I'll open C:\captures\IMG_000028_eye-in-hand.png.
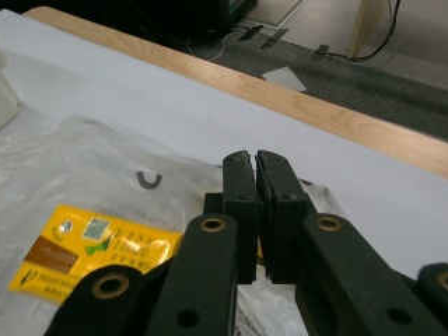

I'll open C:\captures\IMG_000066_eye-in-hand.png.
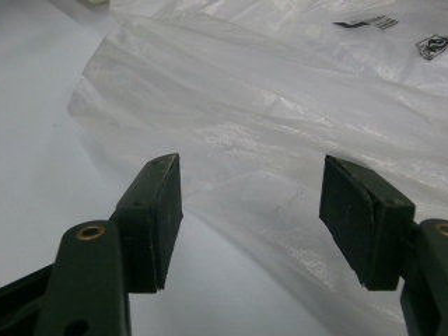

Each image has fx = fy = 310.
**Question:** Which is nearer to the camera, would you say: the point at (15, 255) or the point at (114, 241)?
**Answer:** the point at (114, 241)

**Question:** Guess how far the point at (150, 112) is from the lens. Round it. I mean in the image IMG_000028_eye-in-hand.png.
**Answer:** 34 cm

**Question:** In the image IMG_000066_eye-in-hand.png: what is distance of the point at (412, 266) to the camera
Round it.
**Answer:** 6 cm

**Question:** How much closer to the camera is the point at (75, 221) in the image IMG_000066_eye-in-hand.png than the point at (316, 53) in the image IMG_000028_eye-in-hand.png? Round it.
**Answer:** 132 cm

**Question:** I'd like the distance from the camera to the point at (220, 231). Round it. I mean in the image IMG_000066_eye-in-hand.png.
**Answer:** 15 cm

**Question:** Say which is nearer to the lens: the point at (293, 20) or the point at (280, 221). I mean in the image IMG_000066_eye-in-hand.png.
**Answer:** the point at (280, 221)

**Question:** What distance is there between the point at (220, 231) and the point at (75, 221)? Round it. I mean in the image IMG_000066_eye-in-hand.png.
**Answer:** 8 cm

